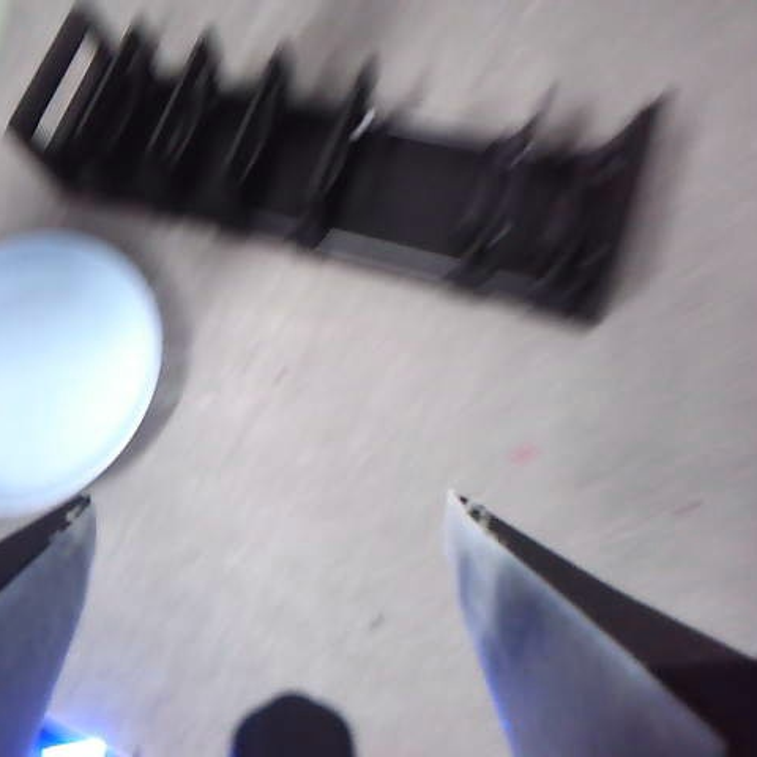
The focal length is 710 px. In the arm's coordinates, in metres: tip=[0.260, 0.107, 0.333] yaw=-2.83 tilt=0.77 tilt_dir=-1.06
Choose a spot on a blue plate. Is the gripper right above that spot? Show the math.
Blue plate: at (27, 369)
Going straight down, the gripper lands at: (383, 625)
Error right in the picture ≈ -0.245 m
Error up in the picture ≈ 0.173 m
Picture right, in the arm's axes = (cos(yaw), sin(yaw)) = (cos(-2.83), sin(-2.83)) = (-0.952, -0.307)
Picture up, in the arm's axes = (-sin(yaw), cos(yaw)) = (0.307, -0.952)
Move = error right · picture right + error up · picture up = -0.245 · (-0.952, -0.307) + 0.173 · (0.307, -0.952) = (0.286, -0.089) m
New position = tip + move = (0.260, 0.107) + (0.286, -0.089) = (0.546, 0.018) m
Length of the move = √(0.286² + (-0.089)²) = 0.300 m
Lined up (within 0.02 m)? 0.300 ≥ 0.02, so no
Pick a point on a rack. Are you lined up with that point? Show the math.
Rack: at (352, 174)
Going straight down, the gripper lands at: (383, 625)
Error right in the picture ≈ -0.007 m
Error up in the picture ≈ 0.298 m
Picture right, in the arm's axes = (cos(yaw), sin(yaw)) = (cos(-2.83), sin(-2.83)) = (-0.952, -0.307)
Picture up, in the arm's axes = (-sin(yaw), cos(yaw)) = (0.307, -0.952)
Move = error right · picture right + error up · picture up = -0.007 · (-0.952, -0.307) + 0.298 · (0.307, -0.952) = (0.098, -0.282) m
New position = tip + move = (0.260, 0.107) + (0.098, -0.282) = (0.358, -0.175) m
Length of the move = √(0.098² + (-0.282)²) = 0.299 m
Lined up (within 0.02 m)? 0.299 ≥ 0.02, so no
